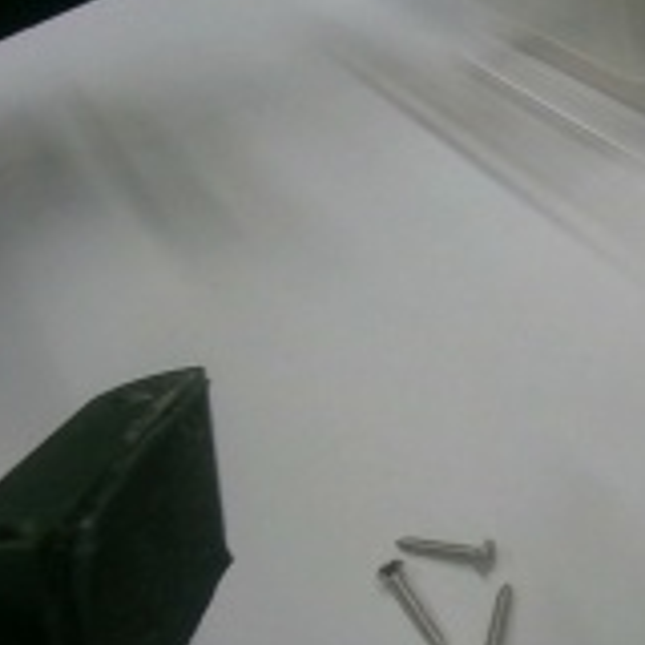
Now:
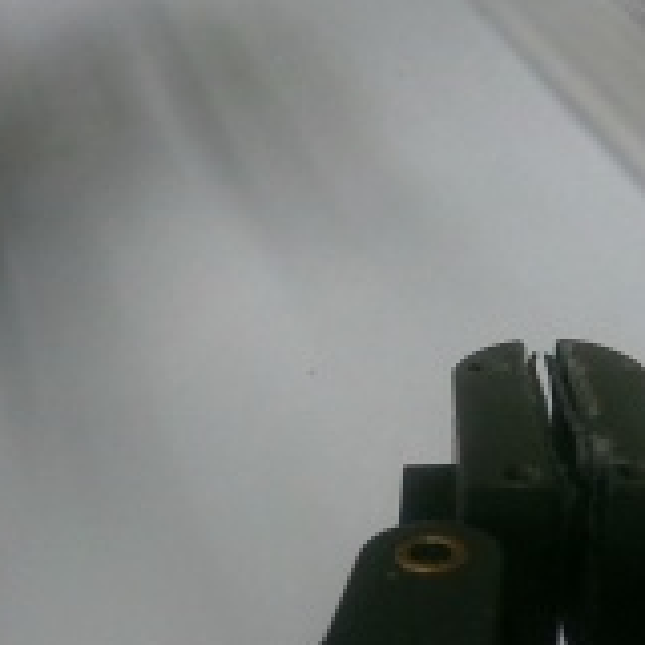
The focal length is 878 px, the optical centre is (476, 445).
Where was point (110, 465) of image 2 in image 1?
[20, 384]
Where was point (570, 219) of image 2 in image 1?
[417, 192]
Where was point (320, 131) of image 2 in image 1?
[222, 160]
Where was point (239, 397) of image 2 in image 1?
[142, 324]
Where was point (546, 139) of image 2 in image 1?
[400, 150]
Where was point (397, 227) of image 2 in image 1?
[281, 209]
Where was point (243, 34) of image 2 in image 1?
[161, 110]
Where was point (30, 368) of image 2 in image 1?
out of view
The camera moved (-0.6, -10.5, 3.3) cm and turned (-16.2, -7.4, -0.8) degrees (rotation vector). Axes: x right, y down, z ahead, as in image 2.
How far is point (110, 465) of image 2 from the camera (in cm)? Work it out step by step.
Match in image 1: (20, 384)
Lens distortion: small
Corrected for the turn = (20, 384) rotated by (16.2, 7.4, 0.8) degrees = (136, 128)
Parallax in y = 128 - 465 = -337 px
Pixels from centre = 128 - 445 = -317 px
Depth = (focal length * move down - pixels from centre * move ahead) / parallax = (878 * (-10.5) - (-317) * 3.3) / (-337) = (-9219 - (-1046.1)) / (-337) = -8172.9 / (-337) = 24.3 cm
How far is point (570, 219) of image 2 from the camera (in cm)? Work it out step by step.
Match in image 1: (417, 192)
Lens distortion: small
Corrected for the turn = (417, 192) rotated by (16.2, 7.4, 0.8) degrees = (537, -110)
Parallax in y = -110 - 219 = -329 px
Pixels from centre = -110 - 445 = -555 px
Depth = (focal length * move down - pixels from centre * move ahead) / parallax = (878 * (-10.5) - (-555) * 3.3) / (-329) = (-9219 - (-1831.5)) / (-329) = -7387.5 / (-329) = 22.5 cm
